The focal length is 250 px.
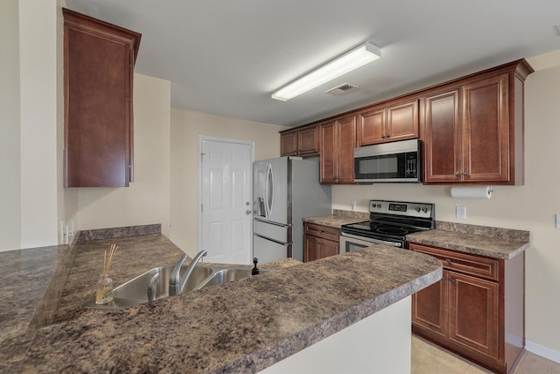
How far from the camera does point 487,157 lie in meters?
2.07

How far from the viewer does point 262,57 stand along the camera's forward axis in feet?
6.85

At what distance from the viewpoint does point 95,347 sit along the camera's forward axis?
39 centimetres

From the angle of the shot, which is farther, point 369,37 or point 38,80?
point 369,37

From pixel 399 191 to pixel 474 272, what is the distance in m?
1.21

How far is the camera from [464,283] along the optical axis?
2.01 metres

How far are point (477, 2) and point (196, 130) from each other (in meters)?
3.17

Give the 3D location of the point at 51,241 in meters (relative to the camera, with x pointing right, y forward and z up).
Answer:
(-1.00, 1.11, -0.24)

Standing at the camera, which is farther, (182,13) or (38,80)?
(182,13)

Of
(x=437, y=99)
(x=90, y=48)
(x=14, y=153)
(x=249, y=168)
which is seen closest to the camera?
(x=14, y=153)

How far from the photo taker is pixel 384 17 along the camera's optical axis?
1.58 meters

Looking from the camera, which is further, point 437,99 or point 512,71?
point 437,99

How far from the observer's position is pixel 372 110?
9.65 ft

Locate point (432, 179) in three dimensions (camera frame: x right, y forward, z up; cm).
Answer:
(146, 243, 7)

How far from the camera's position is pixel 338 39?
180cm

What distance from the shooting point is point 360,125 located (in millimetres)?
3085

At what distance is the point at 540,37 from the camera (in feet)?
5.86

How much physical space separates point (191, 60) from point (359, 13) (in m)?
1.35

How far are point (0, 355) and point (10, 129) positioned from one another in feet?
3.65

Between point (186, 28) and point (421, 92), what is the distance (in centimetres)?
216

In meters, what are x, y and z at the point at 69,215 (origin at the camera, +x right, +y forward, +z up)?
(-1.34, 1.61, -0.18)

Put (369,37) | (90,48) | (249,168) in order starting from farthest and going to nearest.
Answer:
(249,168) > (369,37) > (90,48)

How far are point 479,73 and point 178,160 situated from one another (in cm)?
336
